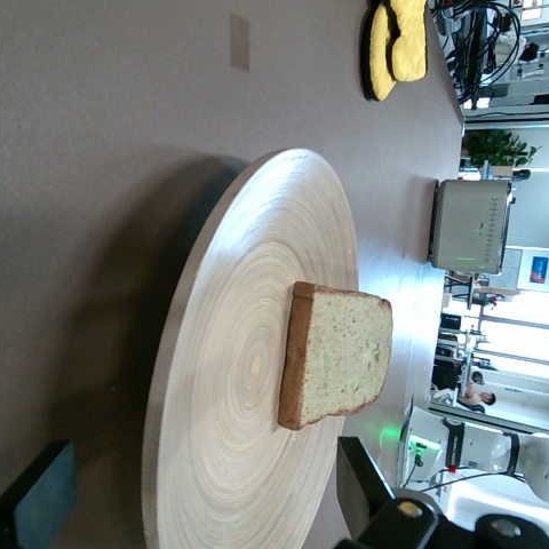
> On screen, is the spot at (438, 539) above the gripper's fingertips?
No.
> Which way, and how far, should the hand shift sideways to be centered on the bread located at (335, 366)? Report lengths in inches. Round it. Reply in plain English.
To line the gripper up with the bread located at (335, 366), it needs to move 4 inches right.
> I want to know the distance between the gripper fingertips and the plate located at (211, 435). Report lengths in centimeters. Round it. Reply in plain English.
The plate located at (211, 435) sits 11 centimeters from the gripper's fingertips.
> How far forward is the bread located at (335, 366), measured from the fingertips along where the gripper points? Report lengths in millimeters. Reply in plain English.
In the gripper's forward direction, the gap from the tips to the bread located at (335, 366) measures 214 millimeters.
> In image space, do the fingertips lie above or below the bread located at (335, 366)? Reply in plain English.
In the photo, the fingertips are below the bread located at (335, 366).
